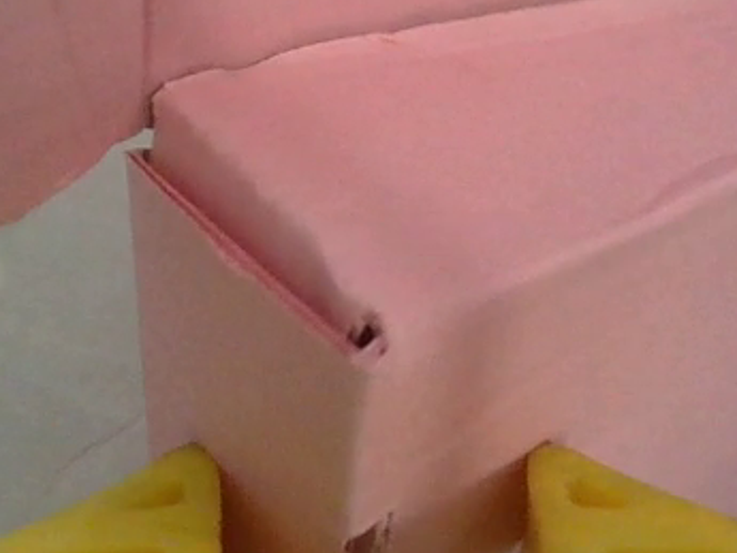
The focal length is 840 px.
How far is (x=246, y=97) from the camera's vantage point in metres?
0.084

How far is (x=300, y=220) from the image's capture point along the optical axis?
71 mm

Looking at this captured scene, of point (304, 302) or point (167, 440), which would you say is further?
point (167, 440)

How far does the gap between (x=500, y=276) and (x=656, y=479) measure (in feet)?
0.187

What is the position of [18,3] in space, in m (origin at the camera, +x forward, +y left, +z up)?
(0.072, 0.031, 0.024)

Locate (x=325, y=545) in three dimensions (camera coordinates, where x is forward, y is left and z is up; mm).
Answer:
(76, 4, -24)

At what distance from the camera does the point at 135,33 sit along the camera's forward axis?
3.15 inches

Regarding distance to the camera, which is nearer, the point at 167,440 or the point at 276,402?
the point at 276,402

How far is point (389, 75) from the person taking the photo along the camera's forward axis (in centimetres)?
9.2

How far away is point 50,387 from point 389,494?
0.126m

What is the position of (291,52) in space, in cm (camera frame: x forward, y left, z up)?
(9.3, 0.9, 2.5)

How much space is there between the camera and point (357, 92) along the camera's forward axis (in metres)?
0.088

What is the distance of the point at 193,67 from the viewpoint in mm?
86

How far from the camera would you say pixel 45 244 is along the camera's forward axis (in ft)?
0.636

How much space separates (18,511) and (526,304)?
0.131m

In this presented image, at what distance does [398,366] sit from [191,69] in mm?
40

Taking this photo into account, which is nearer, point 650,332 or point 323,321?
point 323,321

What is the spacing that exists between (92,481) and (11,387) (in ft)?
0.085

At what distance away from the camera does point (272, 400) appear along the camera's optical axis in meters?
0.076

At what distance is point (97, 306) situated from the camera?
0.628 ft

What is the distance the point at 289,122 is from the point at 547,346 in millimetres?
33
